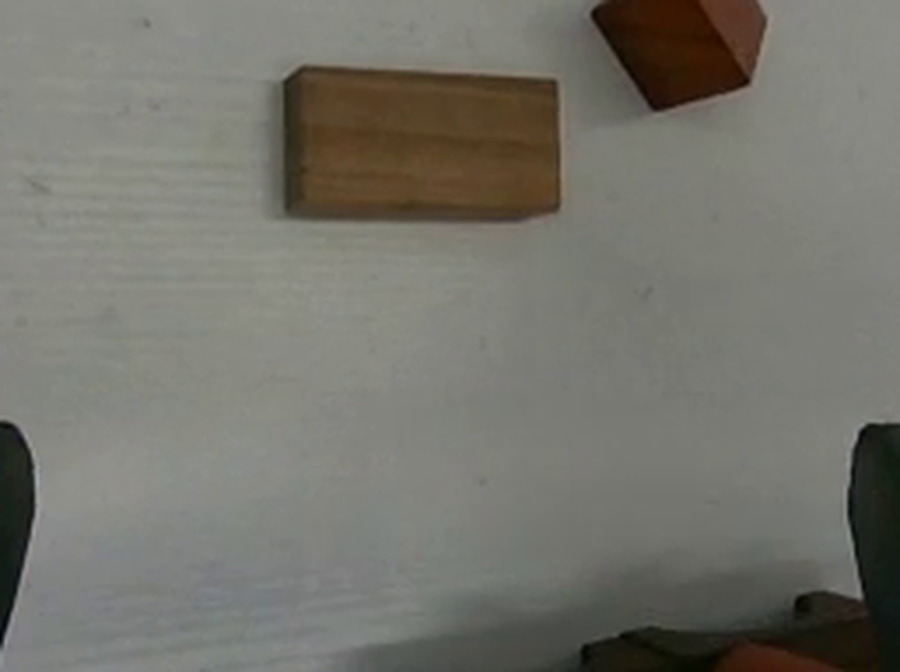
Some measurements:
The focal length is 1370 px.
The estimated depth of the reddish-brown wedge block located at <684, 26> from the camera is 313 mm.
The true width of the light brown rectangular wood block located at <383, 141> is 31 mm.
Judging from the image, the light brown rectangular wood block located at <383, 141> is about 62 mm long.
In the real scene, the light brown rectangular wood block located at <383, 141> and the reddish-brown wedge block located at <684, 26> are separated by 76 mm, point to point.
